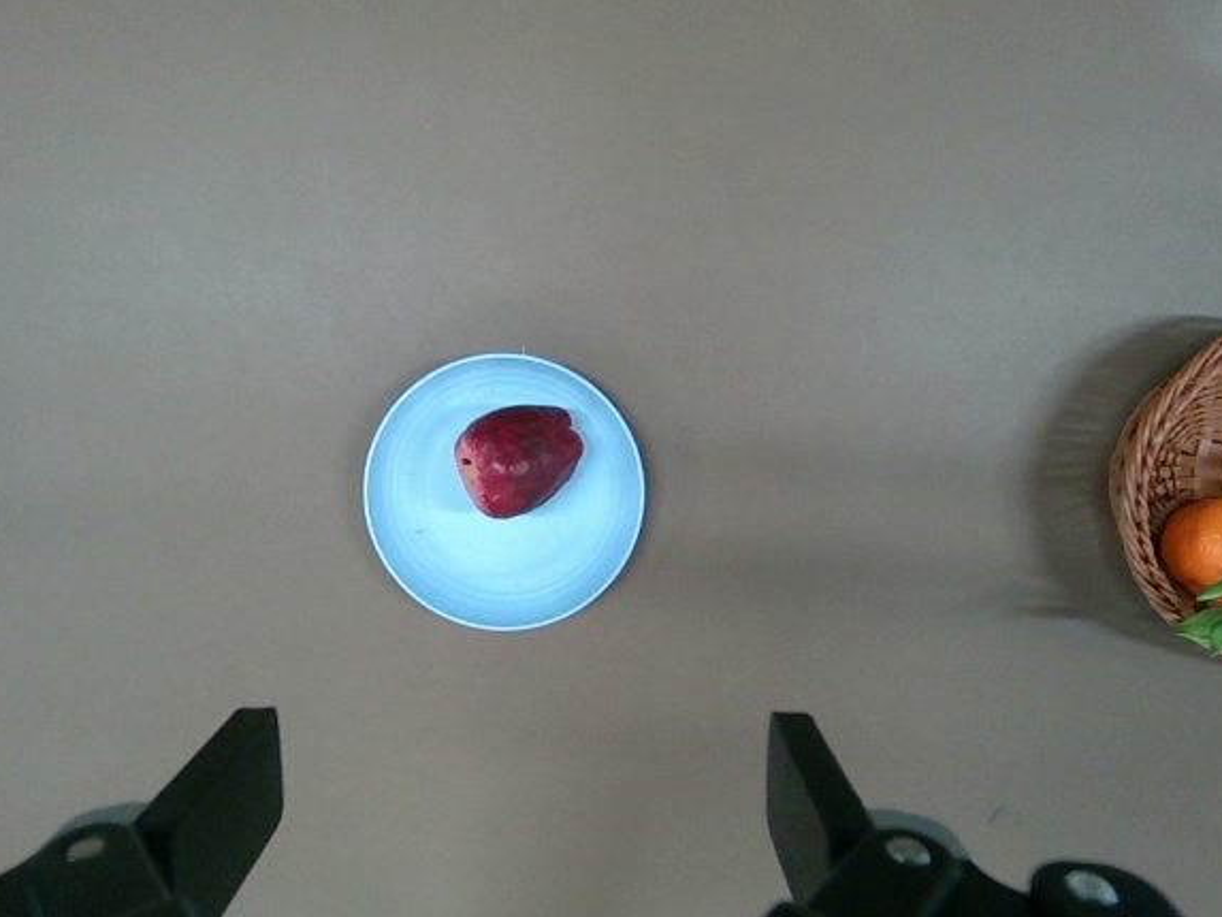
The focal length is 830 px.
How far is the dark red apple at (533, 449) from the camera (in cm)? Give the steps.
Actual size ≈ 8.0 cm
Edges: (465, 483), (572, 430)
Apparent size = √((572 − 465)² + (483 − 430)²) = 119 px
Depth = focal length × actual size ÷ apparent size = 830 × 8.0 ÷ 119 = 55.8 cm
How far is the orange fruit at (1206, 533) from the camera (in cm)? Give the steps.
Actual size ≈ 6.0 cm
Edges: (1206, 500), (1206, 587)
Apparent size = 587 − 500 = 87 px
Depth = focal length × actual size ÷ apparent size = 830 × 6.0 ÷ 87 = 57.2 cm
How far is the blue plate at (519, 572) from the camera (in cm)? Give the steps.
Actual size ≈ 19.7 cm
Edges: (365, 492), (642, 492)
Apparent size = 642 − 365 = 277 px
Depth = focal length × actual size ÷ apparent size = 830 × 19.7 ÷ 277 = 59.0 cm
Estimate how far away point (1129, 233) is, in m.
0.60
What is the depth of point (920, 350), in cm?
60.3
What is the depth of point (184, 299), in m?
0.59
